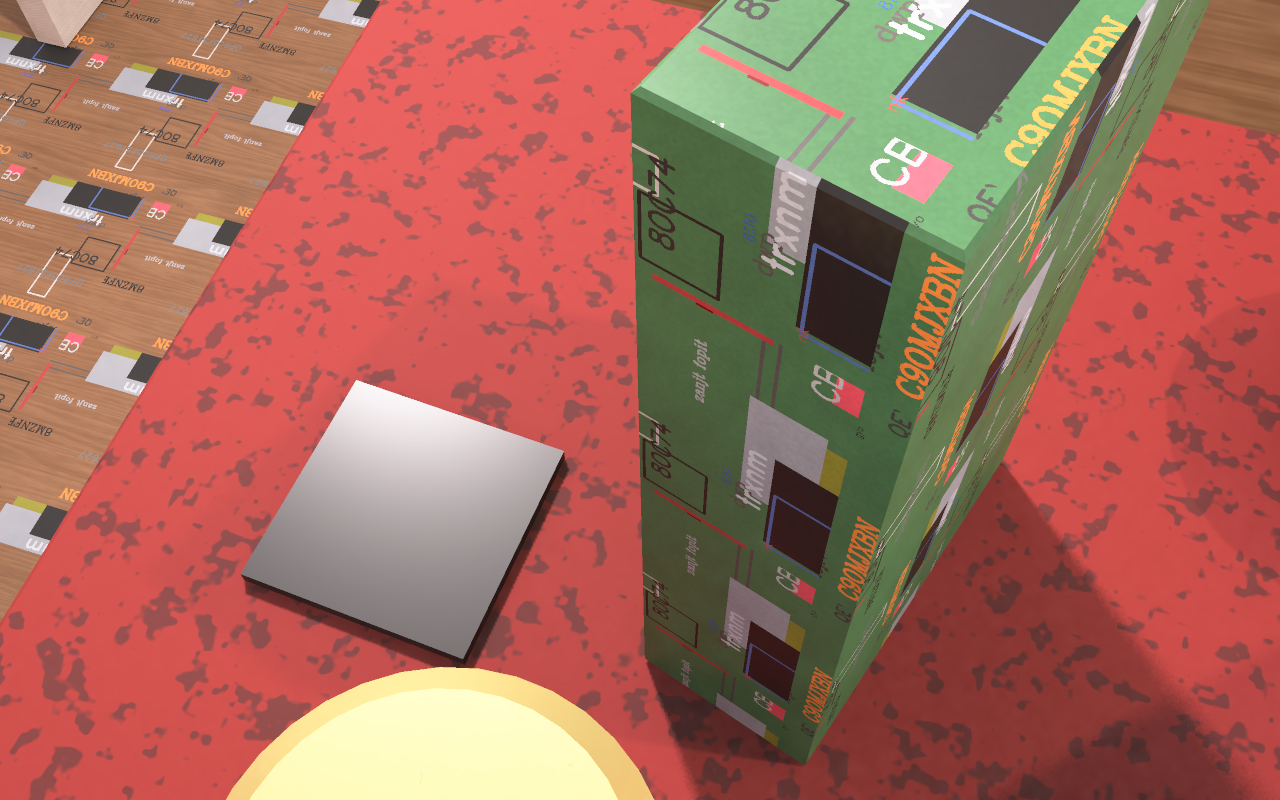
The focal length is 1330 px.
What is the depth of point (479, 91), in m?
0.385
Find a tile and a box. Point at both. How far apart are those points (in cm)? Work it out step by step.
Tile: pixel (406, 520), depth ≈ 30.8 cm
Box: pixel (856, 306), depth ≈ 14.9 cm
Difference across the image ≈ 8.8 cm
Depth difference = 30.8 - 14.9 = 15.9 cm
Total distance = √(difference across the image² + depth difference²) = √(8.8² + 15.9²) = 18.2 cm
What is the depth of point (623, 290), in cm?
34.7
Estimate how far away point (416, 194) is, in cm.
36.5
